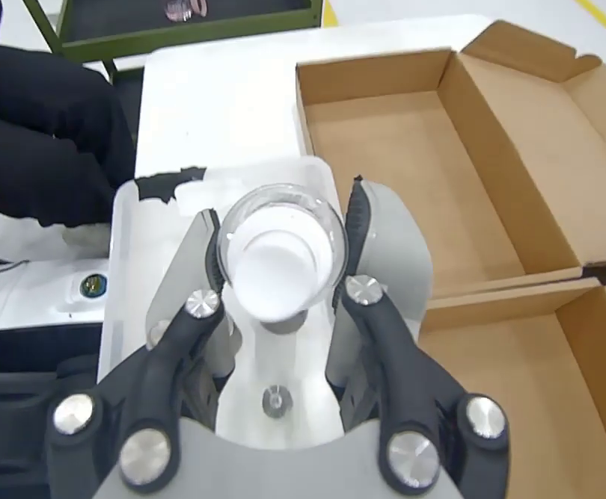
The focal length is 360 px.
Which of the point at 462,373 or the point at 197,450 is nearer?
the point at 197,450

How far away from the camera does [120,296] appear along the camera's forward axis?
284mm

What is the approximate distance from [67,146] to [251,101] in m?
0.36

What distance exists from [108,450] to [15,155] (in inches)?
26.11

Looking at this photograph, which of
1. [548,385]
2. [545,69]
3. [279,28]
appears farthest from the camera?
[279,28]

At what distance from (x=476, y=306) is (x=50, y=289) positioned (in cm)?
65.8

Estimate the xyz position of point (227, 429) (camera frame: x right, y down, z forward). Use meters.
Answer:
(-0.067, 0.156, 0.324)

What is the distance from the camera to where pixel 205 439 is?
2.53 inches

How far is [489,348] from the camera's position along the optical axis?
34.7 cm

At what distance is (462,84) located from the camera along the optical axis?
1.417 ft

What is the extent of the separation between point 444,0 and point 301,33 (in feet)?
5.02

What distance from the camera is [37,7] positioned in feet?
2.16

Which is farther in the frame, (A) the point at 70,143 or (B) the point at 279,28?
(B) the point at 279,28

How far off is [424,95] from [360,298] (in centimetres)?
48.8

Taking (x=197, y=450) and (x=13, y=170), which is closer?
(x=197, y=450)

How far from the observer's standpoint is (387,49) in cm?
53.4

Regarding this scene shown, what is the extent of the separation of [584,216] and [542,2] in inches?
77.48

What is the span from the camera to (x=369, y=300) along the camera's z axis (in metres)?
0.09

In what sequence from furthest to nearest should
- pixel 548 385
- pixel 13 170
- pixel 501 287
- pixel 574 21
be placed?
pixel 574 21, pixel 13 170, pixel 548 385, pixel 501 287

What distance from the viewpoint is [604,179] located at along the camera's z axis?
0.39m

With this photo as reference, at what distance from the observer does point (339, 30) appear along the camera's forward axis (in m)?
0.55

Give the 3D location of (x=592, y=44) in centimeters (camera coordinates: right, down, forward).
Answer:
(130.9, -91.7, 146.0)

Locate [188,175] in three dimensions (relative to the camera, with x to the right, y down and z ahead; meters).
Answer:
(-0.105, -0.067, 0.318)
